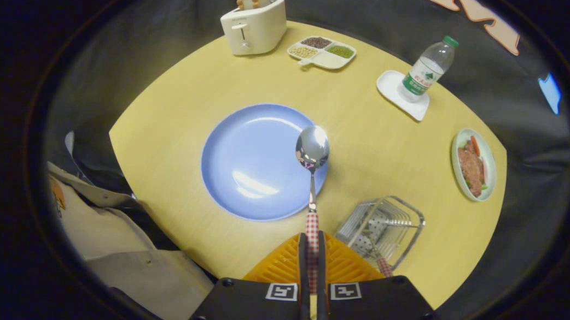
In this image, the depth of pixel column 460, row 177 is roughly 0.229 metres.
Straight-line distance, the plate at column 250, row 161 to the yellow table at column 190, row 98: 0.277 metres.
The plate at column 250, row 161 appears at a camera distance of 0.308 metres.
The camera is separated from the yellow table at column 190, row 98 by 0.391 metres.
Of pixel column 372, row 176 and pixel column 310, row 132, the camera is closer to pixel column 310, row 132.
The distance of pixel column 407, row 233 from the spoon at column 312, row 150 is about 0.248 metres.
